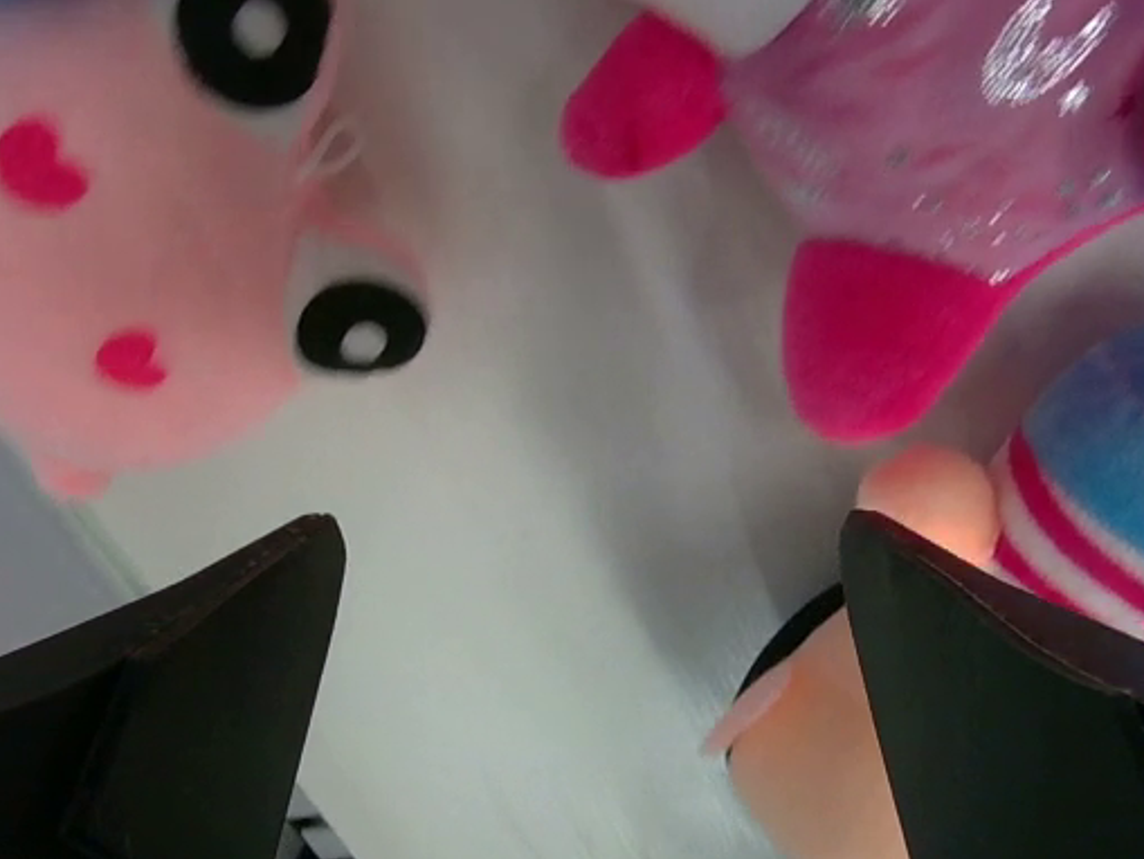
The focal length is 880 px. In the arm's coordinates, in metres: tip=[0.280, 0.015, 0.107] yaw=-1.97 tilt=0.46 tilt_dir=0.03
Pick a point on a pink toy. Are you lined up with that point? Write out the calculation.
Pink toy: at (104, 248)
Going straight down, the gripper lands at: (660, 349)
Error right in the picture ~ -0.091 m
Error up in the picture ~ 0.044 m
Picture right, in the arm's axes = (cos(yaw), sin(yaw)) = (cos(-1.97), sin(-1.97)) = (-0.389, -0.921)
Picture up, in the arm's axes = (-sin(yaw), cos(yaw)) = (0.921, -0.389)
Move = error right * picture right + error up * picture up = -0.091 * (-0.389, -0.921) + 0.044 * (0.921, -0.389) = (0.076, 0.067) m
New position = tip + move = (0.280, 0.015) + (0.076, 0.067) = (0.356, 0.082) m
Length of the move = sqrt(0.076**2 + 0.067**2) = 0.101 m
Lined up (within 0.02 m)? 0.101 >= 0.02, so no
